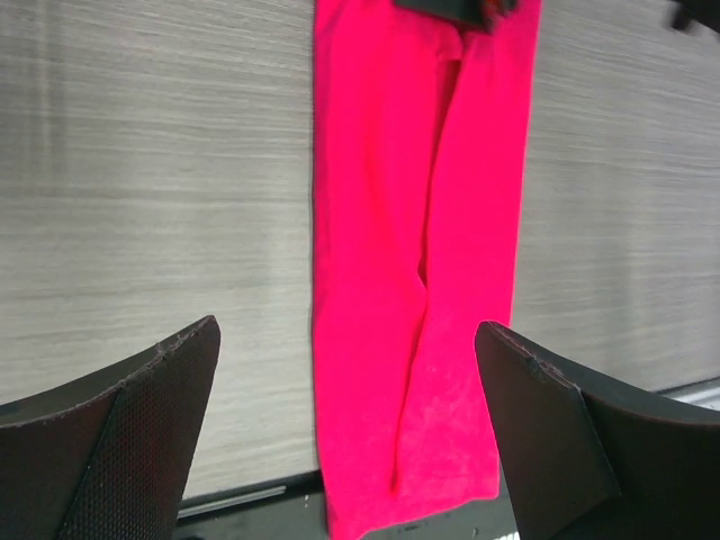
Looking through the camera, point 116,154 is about 11.5 inches away.
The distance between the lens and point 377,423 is 15.5 inches.
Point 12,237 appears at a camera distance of 10.7 inches.
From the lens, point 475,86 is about 15.5 inches away.
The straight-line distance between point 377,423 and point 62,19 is 14.8 inches.
